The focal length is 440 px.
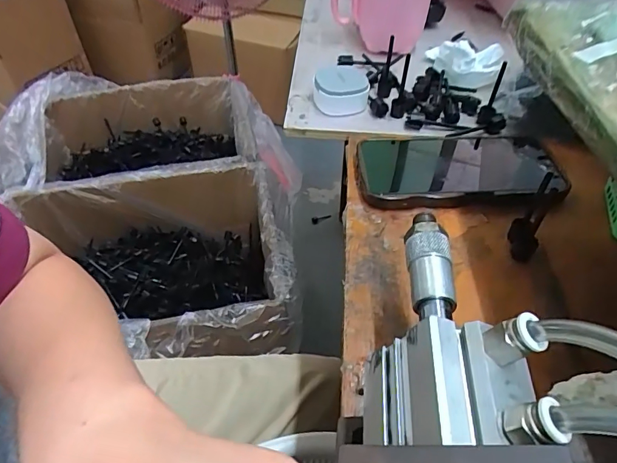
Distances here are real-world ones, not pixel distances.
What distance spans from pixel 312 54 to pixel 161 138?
0.584 m

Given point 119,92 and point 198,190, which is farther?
point 119,92

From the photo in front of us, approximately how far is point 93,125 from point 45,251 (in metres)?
0.837

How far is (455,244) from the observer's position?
325 millimetres

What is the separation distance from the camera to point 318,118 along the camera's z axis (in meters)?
0.437

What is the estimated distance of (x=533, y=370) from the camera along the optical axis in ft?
0.572

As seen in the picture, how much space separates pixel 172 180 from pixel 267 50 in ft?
2.733

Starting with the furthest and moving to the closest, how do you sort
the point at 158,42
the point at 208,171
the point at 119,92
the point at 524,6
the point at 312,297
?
the point at 158,42 → the point at 312,297 → the point at 119,92 → the point at 208,171 → the point at 524,6

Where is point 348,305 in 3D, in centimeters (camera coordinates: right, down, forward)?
(2.7, 4.9, 29.4)

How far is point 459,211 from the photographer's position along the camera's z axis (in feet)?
1.147

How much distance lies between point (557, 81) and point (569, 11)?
0.222 feet

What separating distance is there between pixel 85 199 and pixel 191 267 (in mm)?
220

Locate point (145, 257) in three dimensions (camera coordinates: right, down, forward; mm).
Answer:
(-288, 46, 775)

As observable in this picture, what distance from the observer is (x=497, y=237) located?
0.328 metres

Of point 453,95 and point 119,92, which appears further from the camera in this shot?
point 119,92

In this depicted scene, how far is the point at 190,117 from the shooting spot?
104.8 centimetres

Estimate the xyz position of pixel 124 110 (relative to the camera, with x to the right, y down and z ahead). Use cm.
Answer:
(-42.3, -27.9, 100.9)

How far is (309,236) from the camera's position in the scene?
4.318 ft

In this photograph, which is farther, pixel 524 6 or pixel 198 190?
pixel 198 190

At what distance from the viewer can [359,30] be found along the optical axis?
56.1 cm

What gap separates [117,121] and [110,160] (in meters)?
0.090

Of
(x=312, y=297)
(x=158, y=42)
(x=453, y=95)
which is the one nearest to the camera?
(x=453, y=95)

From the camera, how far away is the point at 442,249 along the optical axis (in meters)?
0.232
